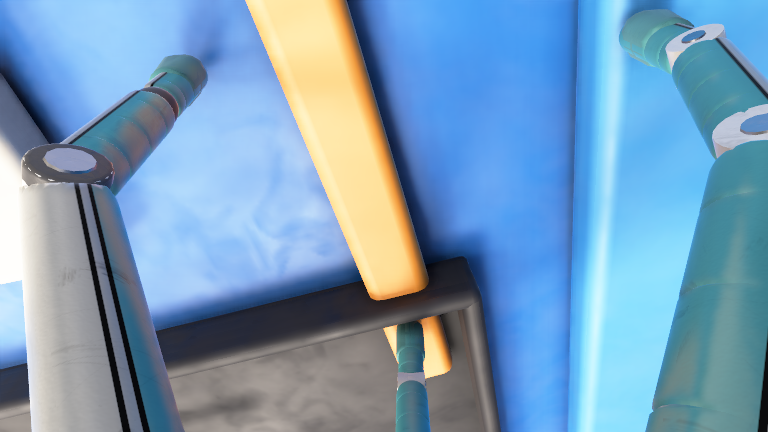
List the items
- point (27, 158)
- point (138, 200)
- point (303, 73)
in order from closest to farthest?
point (27, 158)
point (303, 73)
point (138, 200)

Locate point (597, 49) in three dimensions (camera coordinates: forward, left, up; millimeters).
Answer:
(155, -85, 66)

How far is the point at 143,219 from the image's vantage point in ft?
0.660

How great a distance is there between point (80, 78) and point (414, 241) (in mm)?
163

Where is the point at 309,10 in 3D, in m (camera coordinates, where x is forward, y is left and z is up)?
(0.138, 0.026, 0.073)

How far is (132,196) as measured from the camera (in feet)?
0.636

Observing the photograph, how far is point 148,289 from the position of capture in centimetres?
22.5

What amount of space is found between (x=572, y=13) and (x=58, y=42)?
212 millimetres

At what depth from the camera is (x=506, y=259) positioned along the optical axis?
0.237 m

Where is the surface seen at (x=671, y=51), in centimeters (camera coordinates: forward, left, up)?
(10.8, -8.0, 4.6)

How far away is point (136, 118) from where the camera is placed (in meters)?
0.101

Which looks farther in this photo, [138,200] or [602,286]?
[602,286]

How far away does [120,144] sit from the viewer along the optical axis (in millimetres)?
91

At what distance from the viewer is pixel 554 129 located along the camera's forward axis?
0.196 meters

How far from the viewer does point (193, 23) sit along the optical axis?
0.157m

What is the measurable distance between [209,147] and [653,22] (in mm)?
181

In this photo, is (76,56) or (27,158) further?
(76,56)

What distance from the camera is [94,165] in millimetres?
79

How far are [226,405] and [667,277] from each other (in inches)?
11.39

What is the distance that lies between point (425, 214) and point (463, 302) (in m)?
0.051

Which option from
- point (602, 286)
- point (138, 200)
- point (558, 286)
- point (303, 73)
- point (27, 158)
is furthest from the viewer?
point (558, 286)

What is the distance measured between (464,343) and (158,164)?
0.205 metres

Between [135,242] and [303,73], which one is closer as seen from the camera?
[303,73]
